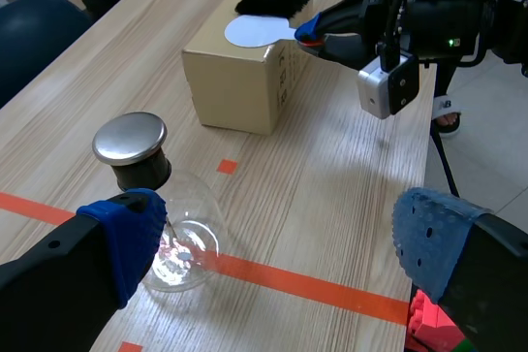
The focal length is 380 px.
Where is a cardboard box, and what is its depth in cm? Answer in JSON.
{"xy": [240, 85], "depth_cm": 40.8}
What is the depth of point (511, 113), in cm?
138.0
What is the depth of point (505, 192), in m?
1.18
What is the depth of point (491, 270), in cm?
8.3
